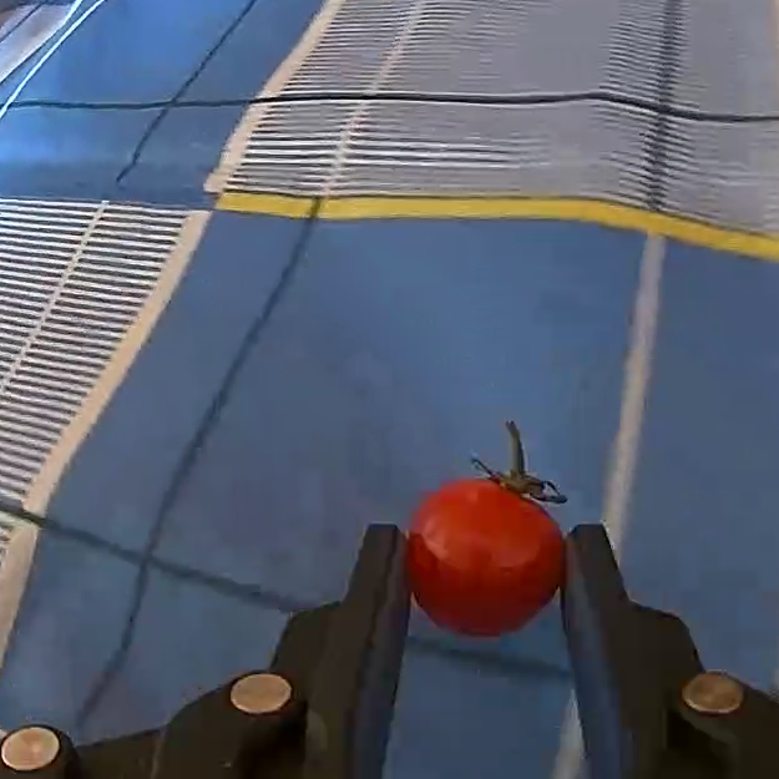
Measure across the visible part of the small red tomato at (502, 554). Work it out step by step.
Actual size ≈ 2.5 cm
Endpoints: (440, 486), (546, 603)
Size in pixels = √((546 - 440)² + (603 - 486)²) = 158 px
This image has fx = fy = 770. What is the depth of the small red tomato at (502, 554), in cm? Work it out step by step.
Distance = focal length · actual size / size in pixels = 770 · 2.5 / 158 = 12.2 cm
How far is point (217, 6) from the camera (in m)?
0.298
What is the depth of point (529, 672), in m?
0.134
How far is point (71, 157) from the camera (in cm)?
24.9
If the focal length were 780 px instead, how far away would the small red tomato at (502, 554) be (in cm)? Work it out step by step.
Distance = focal length · actual size / size in pixels = 780 · 2.5 / 158 = 12.3 cm
